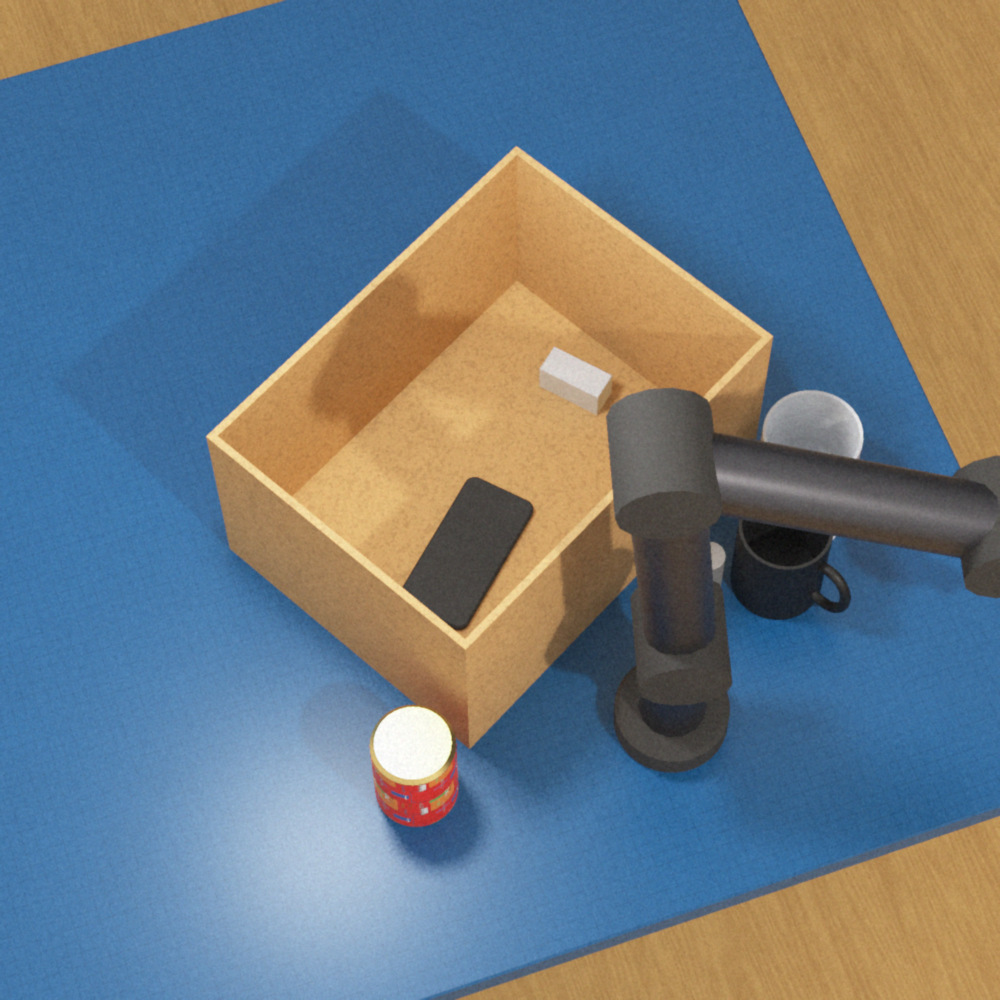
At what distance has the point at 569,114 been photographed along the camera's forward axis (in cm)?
276.8

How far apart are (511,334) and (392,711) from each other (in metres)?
0.461

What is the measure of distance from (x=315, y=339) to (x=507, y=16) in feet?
1.911

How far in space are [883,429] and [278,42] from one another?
744 mm

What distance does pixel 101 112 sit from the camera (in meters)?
2.772

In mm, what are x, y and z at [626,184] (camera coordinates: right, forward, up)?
(126, 2729, 314)

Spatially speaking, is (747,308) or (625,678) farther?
(747,308)

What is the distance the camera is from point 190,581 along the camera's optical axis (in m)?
2.533

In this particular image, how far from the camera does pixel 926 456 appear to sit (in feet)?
8.494

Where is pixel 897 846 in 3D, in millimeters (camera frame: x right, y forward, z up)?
(352, 2430, -307)

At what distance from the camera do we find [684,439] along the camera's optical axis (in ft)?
6.529

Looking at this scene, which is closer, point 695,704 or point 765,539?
point 695,704

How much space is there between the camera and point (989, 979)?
310.1 centimetres

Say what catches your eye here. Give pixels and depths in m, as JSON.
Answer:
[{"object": "phone", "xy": [468, 551], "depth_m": 2.534}, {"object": "block", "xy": [575, 380], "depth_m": 2.585}]

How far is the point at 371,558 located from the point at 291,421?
0.537ft

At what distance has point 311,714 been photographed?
97.35 inches

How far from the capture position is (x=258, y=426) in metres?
2.408

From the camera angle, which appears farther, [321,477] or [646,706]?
[321,477]
